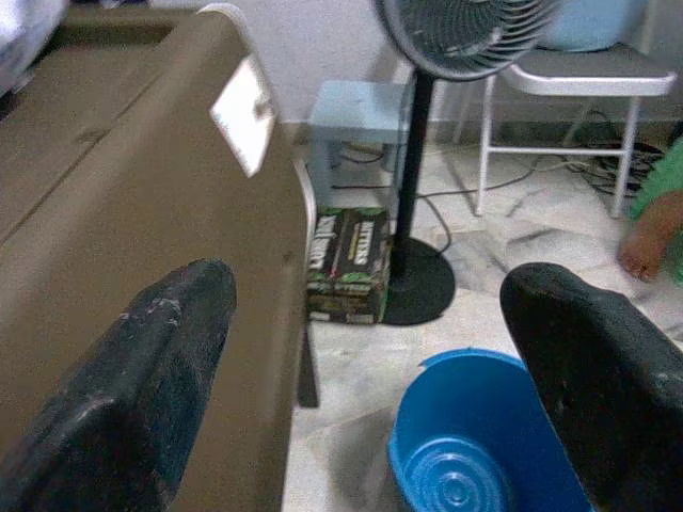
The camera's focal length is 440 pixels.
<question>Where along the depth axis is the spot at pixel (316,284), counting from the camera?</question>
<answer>87.3 cm</answer>
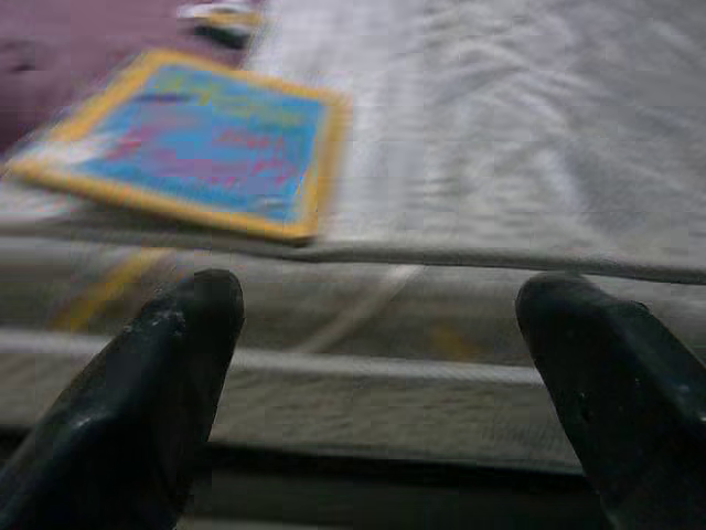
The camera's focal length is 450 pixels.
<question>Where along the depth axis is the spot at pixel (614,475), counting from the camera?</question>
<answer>6.9 cm</answer>
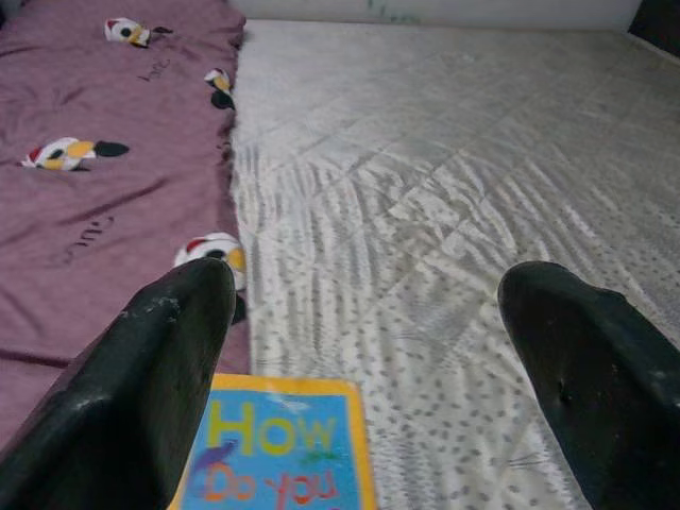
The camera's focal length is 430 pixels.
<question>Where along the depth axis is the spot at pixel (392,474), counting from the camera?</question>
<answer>35.7 cm</answer>
